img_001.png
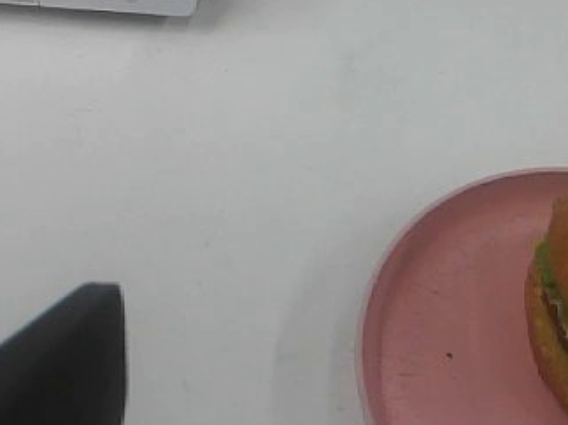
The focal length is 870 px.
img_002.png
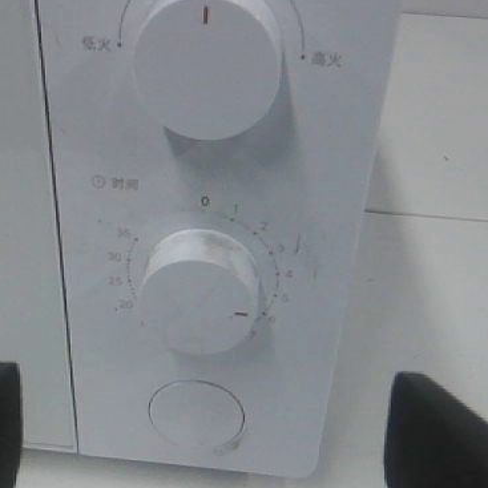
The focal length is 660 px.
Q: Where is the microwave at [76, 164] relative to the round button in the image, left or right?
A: left
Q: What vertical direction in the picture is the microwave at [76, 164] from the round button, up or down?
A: down
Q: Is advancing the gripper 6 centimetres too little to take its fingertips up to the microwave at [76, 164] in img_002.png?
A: Yes.
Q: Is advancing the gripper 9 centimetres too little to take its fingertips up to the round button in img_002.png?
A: No.
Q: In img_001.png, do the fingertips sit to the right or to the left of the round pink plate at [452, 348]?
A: left
